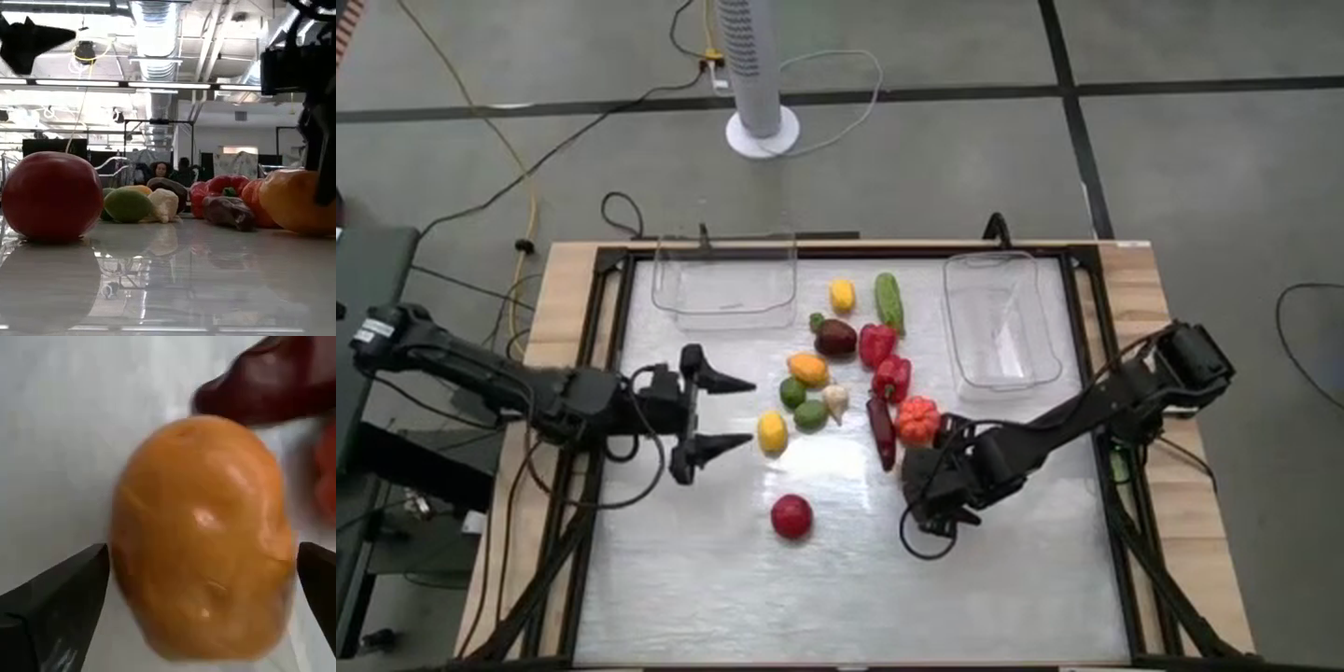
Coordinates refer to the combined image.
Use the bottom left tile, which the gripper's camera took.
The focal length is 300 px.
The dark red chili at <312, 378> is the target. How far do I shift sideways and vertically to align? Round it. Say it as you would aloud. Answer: right five centimetres, up six centimetres
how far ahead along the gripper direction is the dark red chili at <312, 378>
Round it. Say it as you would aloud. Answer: four centimetres
